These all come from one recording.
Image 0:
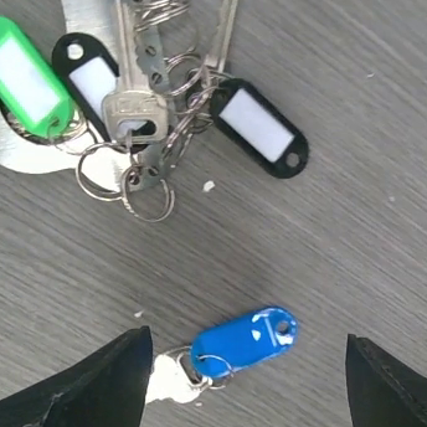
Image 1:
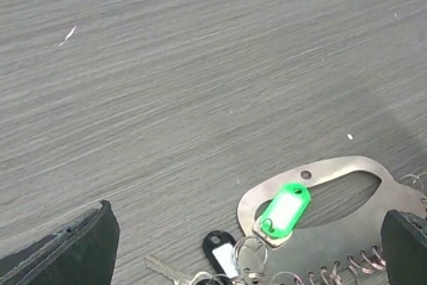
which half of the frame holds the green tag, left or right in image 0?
left

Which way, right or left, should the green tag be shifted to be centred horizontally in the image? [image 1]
left

